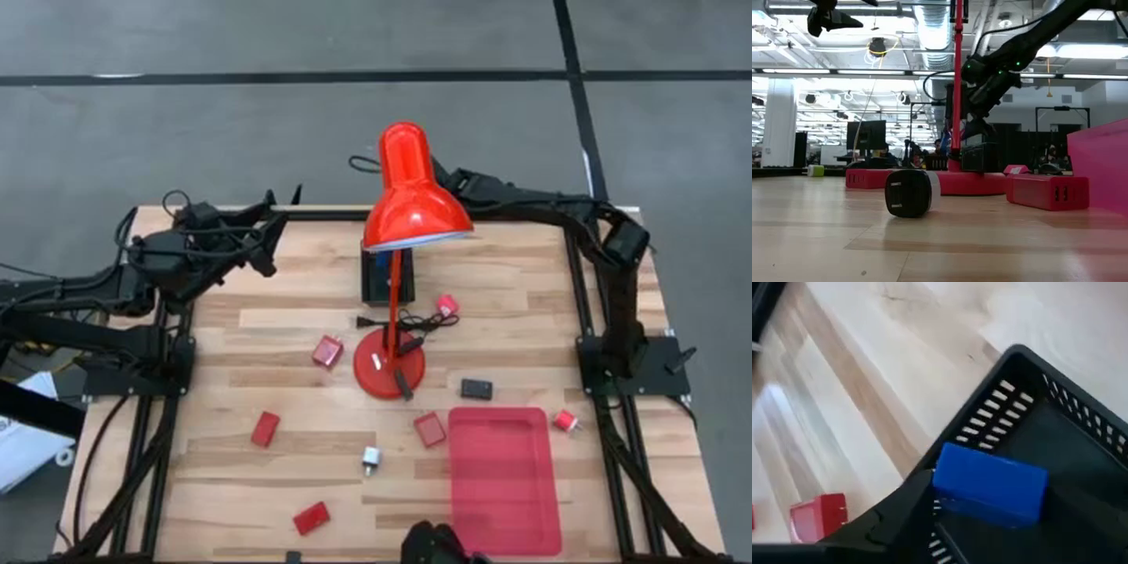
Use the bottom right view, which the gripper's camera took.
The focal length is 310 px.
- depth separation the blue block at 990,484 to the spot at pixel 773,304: 36.2 centimetres.
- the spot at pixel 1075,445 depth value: 18.0 centimetres.
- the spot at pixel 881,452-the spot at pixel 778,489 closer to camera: The spot at pixel 881,452.
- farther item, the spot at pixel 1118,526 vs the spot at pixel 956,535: The spot at pixel 956,535.
